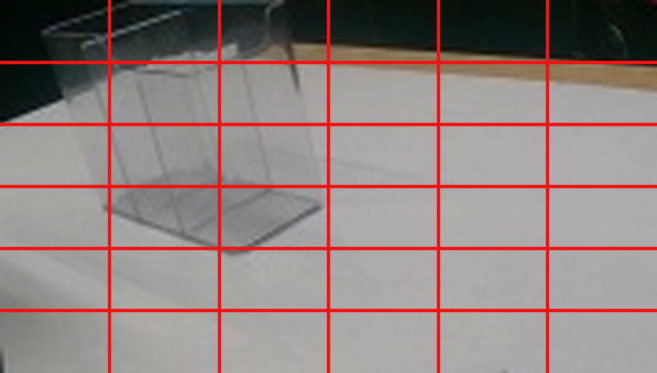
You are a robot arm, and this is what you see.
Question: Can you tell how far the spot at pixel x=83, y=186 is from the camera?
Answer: 48.7 cm

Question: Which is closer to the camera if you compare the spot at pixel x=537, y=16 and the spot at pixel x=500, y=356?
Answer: The spot at pixel x=500, y=356

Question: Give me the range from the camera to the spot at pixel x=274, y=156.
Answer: 37.2 cm

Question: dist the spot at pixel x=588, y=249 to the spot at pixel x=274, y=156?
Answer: 14.4 cm

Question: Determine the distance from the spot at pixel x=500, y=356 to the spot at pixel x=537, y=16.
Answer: 154.1 cm

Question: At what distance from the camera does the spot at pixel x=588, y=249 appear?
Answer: 32.0 cm

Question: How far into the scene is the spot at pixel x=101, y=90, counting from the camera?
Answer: 38.7 cm

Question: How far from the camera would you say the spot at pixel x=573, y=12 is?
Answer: 170.2 cm

